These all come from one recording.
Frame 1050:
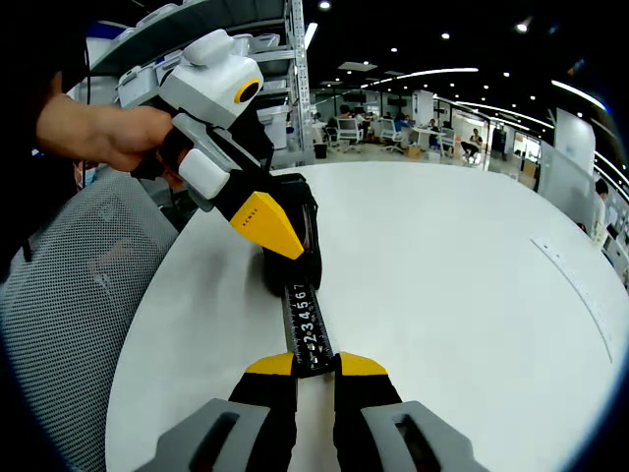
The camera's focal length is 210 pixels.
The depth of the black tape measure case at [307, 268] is 162 mm.
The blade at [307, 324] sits 129 mm from the camera.
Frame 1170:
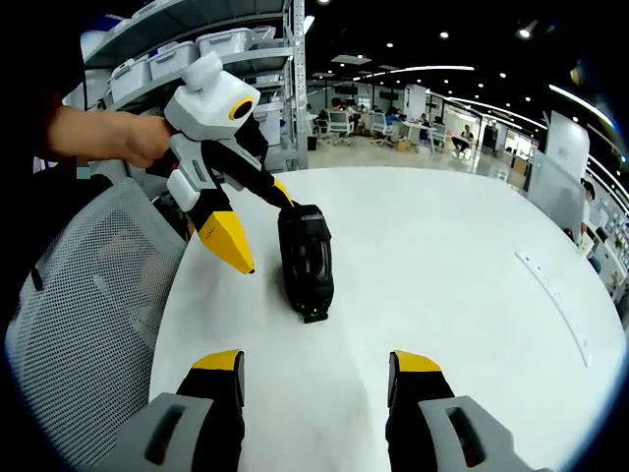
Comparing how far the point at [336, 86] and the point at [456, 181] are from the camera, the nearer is the point at [456, 181].
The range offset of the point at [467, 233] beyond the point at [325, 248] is 124 mm.
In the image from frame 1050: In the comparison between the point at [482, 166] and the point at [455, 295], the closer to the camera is the point at [455, 295].
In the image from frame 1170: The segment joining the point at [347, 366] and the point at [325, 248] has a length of 106 mm.
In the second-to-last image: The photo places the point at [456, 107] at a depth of 3799 mm.
